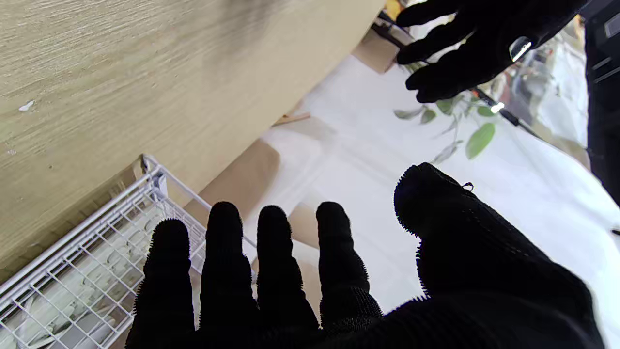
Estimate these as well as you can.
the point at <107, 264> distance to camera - 23.3 centimeters
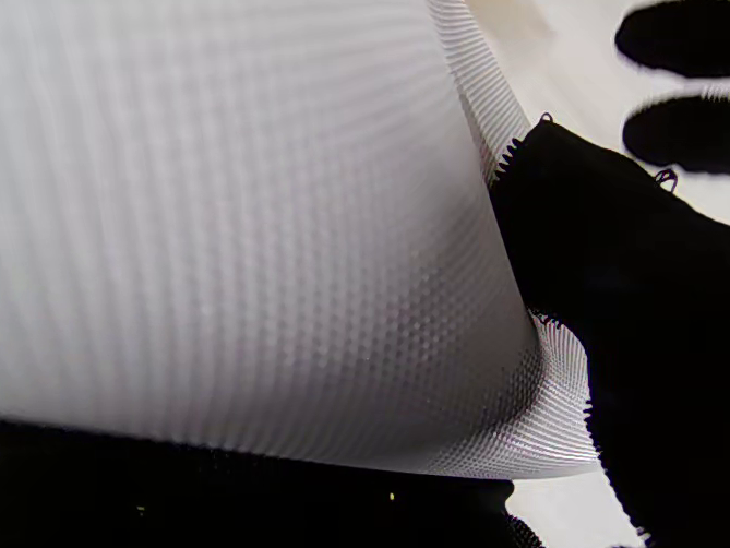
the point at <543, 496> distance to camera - 60.9 centimeters
